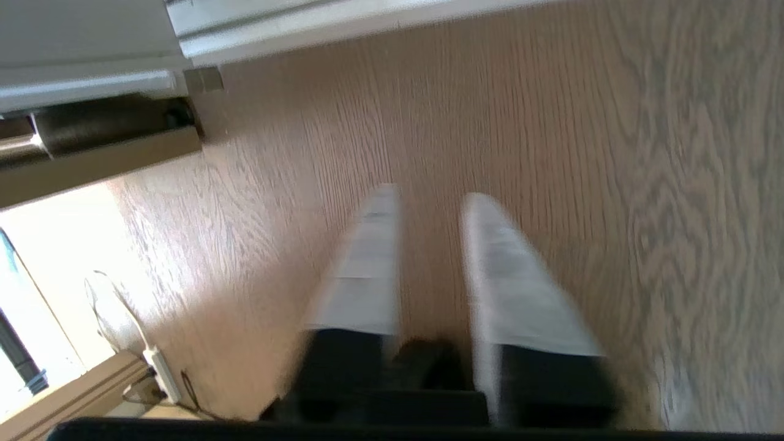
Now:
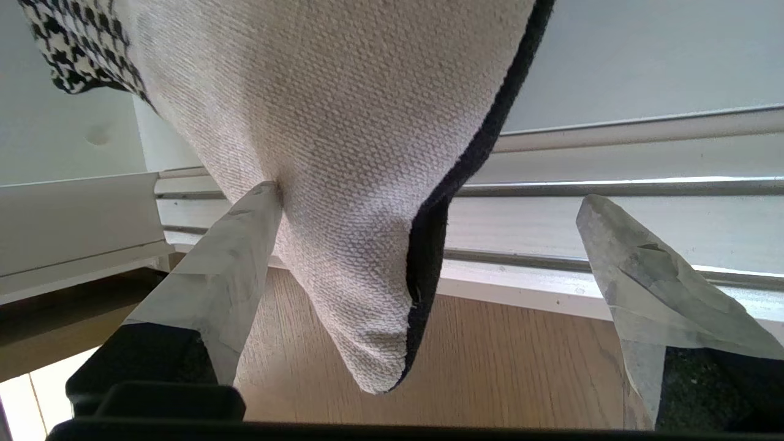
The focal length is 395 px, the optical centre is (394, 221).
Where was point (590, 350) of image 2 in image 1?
[604, 89]
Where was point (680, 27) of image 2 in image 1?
out of view
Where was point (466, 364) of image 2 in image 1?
[489, 135]
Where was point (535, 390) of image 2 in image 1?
[553, 142]
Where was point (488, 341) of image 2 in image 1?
[511, 106]
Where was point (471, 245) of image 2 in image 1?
out of view
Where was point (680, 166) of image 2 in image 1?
out of view
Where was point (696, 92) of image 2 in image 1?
out of view
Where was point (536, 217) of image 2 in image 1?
out of view
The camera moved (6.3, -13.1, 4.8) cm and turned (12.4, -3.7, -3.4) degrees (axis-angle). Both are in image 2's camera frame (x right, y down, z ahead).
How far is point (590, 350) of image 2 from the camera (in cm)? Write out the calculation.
Match in image 1: (604, 89)
Lens distortion: small
Without the rotation = (604, 89) rotated by (-12.4, 3.7, 3.4) degrees = (633, 189)
Shift in y = 189 - 350 = -161 px
Pixels from centre = 189 - 221 = -32 px
Depth = (focal length × move down - pixels from centre × move ahead) / shift = (395 × (-13.1) - (-32) × 4.8) / (-161) = (-5174.5 - (-153.6)) / (-161) = -5020.9 / (-161) = 31.2 cm
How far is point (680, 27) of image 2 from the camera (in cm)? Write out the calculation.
Match in image 1: out of view, so can't triangulate
Depth ≈ 17.9 cm
